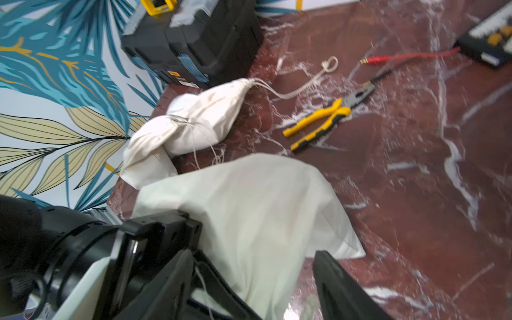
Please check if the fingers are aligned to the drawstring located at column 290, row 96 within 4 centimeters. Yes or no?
No
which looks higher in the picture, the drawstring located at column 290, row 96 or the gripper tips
The drawstring located at column 290, row 96
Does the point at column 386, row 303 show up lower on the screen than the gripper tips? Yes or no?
Yes
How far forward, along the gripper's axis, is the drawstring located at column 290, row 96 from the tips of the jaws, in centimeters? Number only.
36.6
